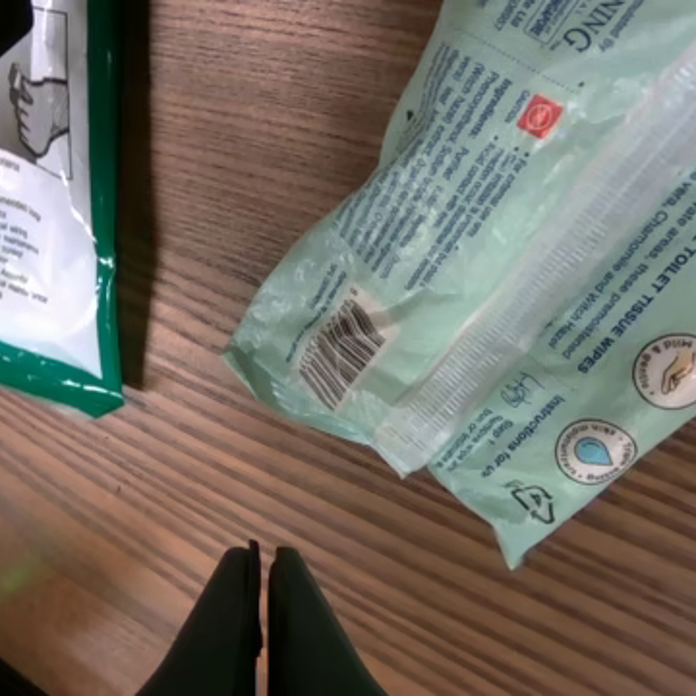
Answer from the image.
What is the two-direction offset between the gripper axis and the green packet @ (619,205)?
Right by 5.6 centimetres, up by 5.1 centimetres
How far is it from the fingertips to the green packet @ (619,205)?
Approximately 8.0 centimetres
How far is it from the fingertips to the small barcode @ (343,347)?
Approximately 5.2 centimetres
